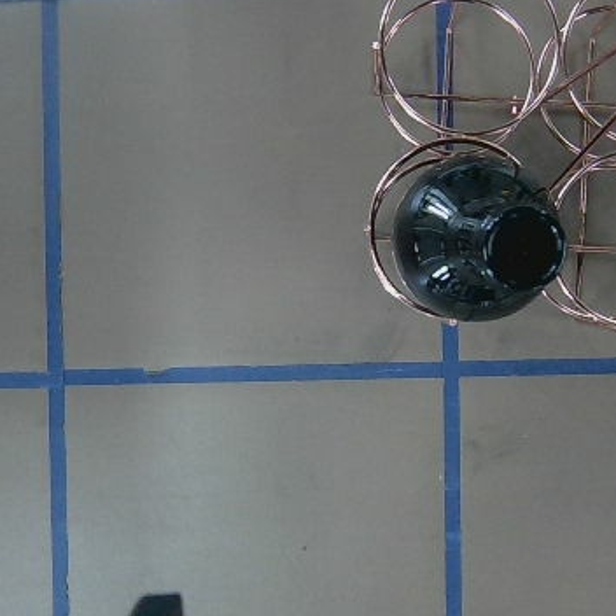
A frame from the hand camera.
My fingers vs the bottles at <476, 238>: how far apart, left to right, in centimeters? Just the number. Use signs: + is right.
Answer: 2.2
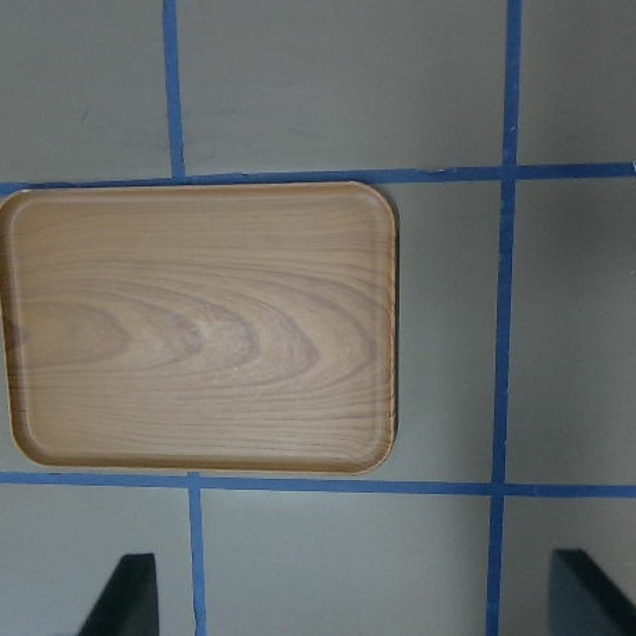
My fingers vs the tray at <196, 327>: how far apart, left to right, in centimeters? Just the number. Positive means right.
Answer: -9.4
